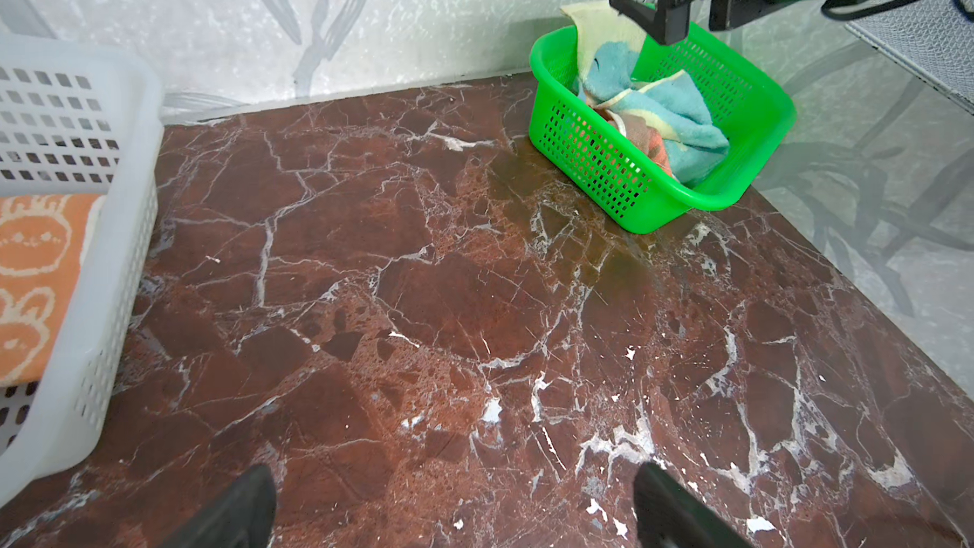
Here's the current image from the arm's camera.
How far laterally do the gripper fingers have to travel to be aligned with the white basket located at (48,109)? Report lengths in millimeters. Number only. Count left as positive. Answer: +278
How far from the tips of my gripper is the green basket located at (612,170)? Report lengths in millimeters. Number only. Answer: 378
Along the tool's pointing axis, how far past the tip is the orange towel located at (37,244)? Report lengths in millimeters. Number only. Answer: 177
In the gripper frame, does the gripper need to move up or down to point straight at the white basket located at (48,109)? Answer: up
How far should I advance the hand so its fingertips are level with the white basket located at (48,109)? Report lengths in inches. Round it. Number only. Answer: 9
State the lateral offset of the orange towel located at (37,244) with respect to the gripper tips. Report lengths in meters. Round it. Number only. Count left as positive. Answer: +0.29
